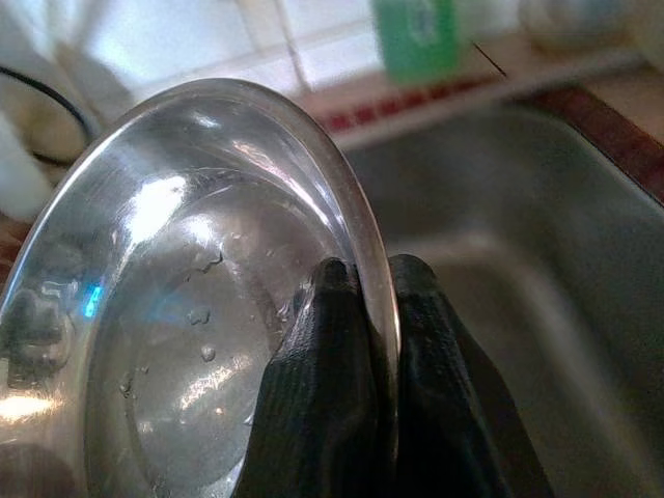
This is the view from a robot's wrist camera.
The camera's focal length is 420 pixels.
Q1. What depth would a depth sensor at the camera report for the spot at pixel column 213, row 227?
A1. 15.0 cm

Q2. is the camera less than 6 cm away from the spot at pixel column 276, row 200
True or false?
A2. false

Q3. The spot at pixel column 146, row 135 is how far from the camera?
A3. 14.5 cm

